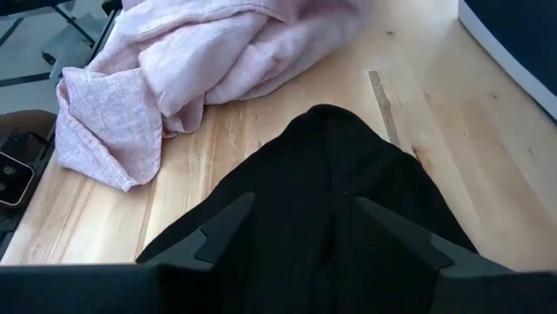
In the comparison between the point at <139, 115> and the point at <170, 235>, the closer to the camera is the point at <170, 235>.
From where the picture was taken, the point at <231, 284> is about 2.8 inches away.
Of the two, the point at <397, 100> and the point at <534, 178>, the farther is the point at <397, 100>.
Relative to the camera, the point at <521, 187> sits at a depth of 8.2 inches.
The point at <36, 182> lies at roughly 11.5 inches from the camera.
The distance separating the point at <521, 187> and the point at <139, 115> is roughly 13.0 inches.
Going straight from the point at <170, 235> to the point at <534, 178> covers 11.4 inches.
